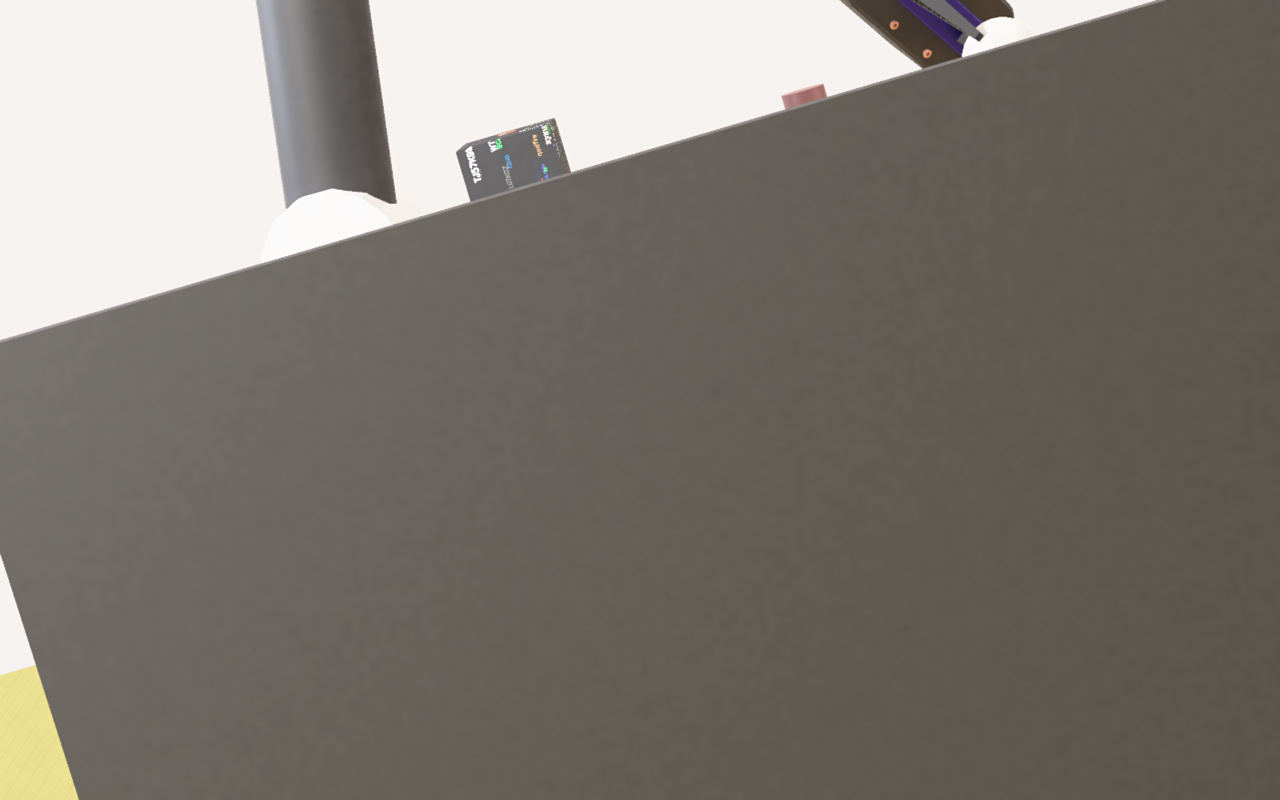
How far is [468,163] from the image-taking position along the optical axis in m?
2.332

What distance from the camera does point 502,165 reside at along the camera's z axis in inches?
91.79

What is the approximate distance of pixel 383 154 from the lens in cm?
195.0

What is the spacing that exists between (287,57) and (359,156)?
0.066 metres

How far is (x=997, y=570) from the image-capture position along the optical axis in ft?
5.344

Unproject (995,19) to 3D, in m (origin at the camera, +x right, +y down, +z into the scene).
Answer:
(0.189, -0.203, 1.909)

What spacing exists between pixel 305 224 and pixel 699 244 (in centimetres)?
38.2

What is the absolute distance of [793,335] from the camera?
1.613 metres

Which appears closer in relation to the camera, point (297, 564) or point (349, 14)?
point (297, 564)

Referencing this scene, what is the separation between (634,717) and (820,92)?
84.8cm

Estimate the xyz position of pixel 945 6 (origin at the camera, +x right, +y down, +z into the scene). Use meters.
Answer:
(0.162, -0.209, 1.904)

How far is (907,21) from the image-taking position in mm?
1953

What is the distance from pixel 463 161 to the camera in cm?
233.2

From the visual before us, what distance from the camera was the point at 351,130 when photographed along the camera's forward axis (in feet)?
6.344

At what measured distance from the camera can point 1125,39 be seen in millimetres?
1601

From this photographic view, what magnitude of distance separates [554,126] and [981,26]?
52.0 cm

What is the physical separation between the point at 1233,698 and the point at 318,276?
459 mm

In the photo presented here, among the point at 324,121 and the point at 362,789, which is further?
the point at 324,121

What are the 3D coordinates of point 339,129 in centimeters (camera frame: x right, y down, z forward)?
(-16.2, -14.6, 193.1)

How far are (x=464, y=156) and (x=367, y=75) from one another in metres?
0.394

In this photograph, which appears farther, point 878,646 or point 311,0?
point 311,0
